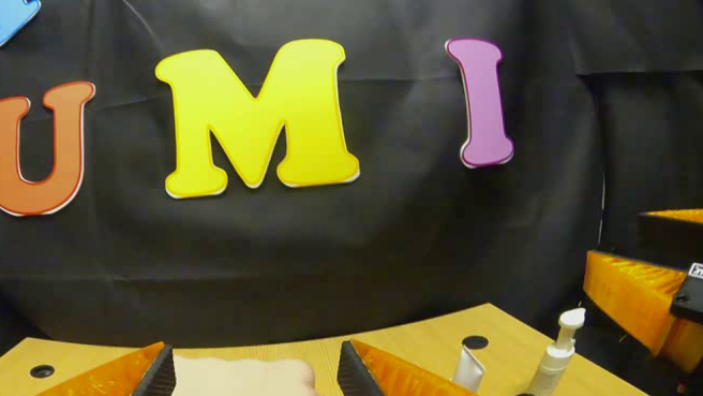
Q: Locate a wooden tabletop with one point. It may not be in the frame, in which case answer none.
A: <417, 343>
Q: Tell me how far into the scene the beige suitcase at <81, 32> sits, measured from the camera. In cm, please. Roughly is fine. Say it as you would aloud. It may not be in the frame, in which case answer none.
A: none
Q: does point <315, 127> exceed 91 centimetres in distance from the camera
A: no
